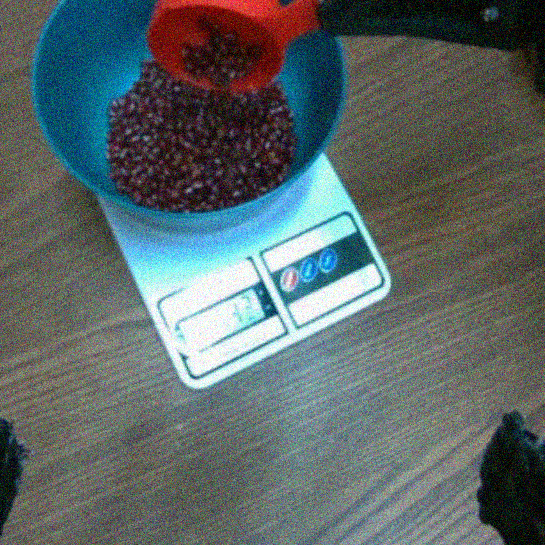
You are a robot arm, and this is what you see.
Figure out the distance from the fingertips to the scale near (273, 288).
The scale near (273, 288) lies roughly 22.6 cm from the fingertips.
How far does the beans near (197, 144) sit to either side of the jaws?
The side offset from the fingertips to the beans near (197, 144) works out to 3.8 cm left.
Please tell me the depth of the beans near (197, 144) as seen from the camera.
The distance between the camera and the beans near (197, 144) comes out to 30.2 cm.
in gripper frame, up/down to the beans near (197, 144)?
The vertical component of the beans near (197, 144)'s offset from the gripper axis, in the wrist image, is 1.0 cm up.
